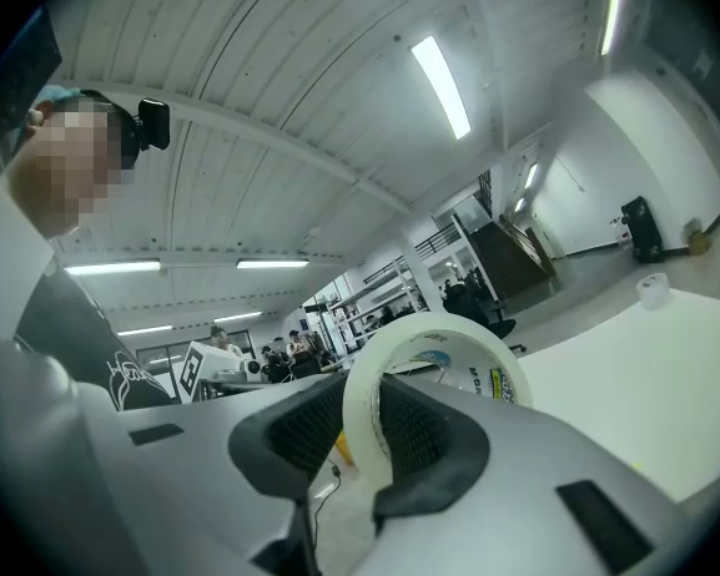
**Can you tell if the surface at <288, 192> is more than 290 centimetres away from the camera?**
no

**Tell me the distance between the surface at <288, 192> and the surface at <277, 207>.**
roughly 23 centimetres

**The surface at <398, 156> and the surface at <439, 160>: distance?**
roughly 71 centimetres

